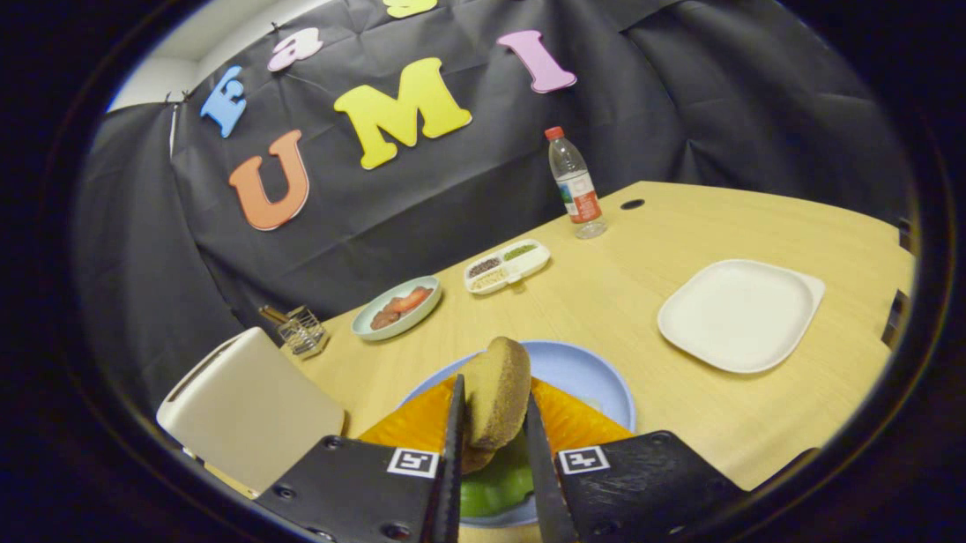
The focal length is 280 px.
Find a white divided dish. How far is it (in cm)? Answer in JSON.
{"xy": [508, 264], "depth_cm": 53.4}
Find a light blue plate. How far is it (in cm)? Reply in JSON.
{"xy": [582, 374], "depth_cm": 20.3}
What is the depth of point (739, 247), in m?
0.271
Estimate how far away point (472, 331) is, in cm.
37.3
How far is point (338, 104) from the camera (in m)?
0.665
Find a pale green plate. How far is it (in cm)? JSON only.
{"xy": [397, 308], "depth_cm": 52.4}
